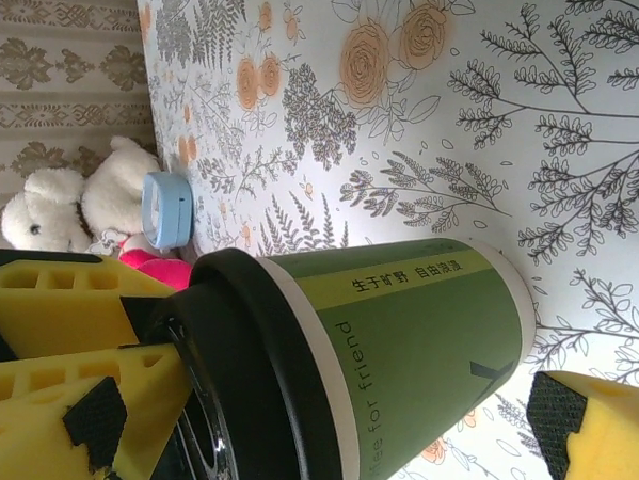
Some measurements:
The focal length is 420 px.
closer one (the spot at pixel [307, 6], the takeout coffee at [427, 342]) ... the takeout coffee at [427, 342]
closer one (the spot at pixel [497, 85], the spot at pixel [604, 147]) ... the spot at pixel [604, 147]
closer one (the spot at pixel [428, 256], the spot at pixel [424, 303]) ... the spot at pixel [424, 303]
